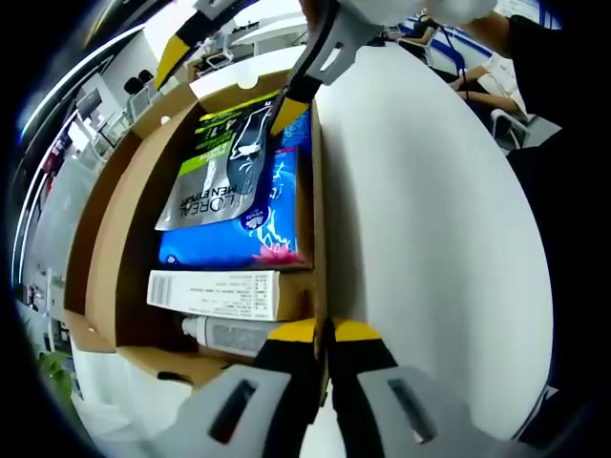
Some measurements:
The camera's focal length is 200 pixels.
- From the viewpoint of this shot, is pixel 282,149 under 90mm away?
- no
- From the viewpoint of this shot, is the white counter at 430,219 under 88mm away?
- no
- From the viewpoint of this shot, is pixel 352,270 under 320mm away?
- yes
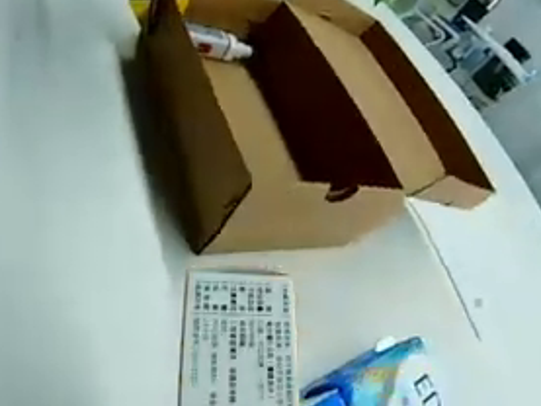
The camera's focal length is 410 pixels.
- From the viewpoint of this shot, is the white table at 14,254 under 290mm away?
- yes
- From the viewpoint of this shot, is the open cardboard shoe box at 278,127 under 800mm away?
- yes
- From the viewpoint of this shot, is pixel 424,311 under 1000mm away?
- yes
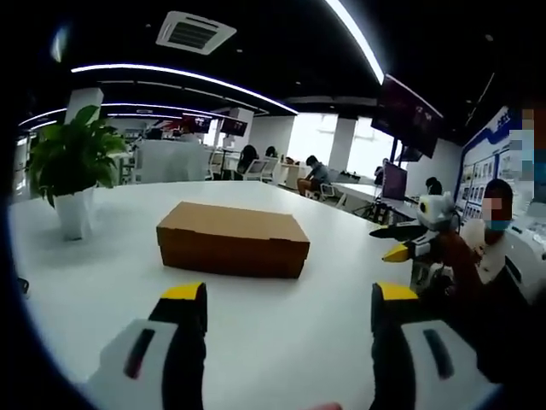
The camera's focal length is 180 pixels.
- From the viewpoint of this shot, is the white tabletop at 281,315 under 100mm away?
- no
- From the viewpoint of this shot, is the box at 231,237 under 690mm away?
- yes
- From the viewpoint of this shot, is pixel 404,183 under 500mm away?
- no
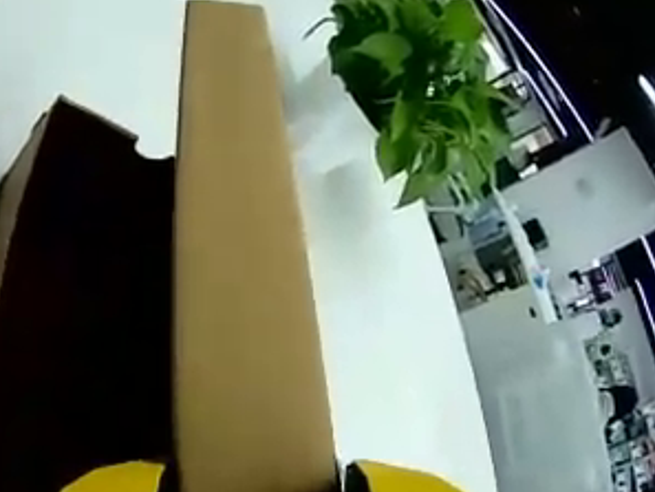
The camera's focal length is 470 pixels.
- From the viewpoint of this shot, is pixel 623,237 under 3000mm away?
- no
- From the viewpoint of this shot, is the lid at 243,402 under 50mm away?
- no
- From the viewpoint of this shot, is pixel 572,490 under 400mm away?
- no
